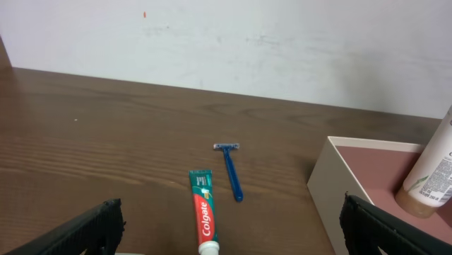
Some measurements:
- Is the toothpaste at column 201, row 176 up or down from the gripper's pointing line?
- down
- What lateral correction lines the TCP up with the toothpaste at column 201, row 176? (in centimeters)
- left: 3.7 cm
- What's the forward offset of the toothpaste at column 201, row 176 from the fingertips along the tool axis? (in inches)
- roughly 7.6 in
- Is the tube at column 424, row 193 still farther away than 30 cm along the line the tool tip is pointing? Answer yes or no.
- no
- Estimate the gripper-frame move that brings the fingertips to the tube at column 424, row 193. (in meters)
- right: 0.264 m, down: 0.140 m and forward: 0.164 m
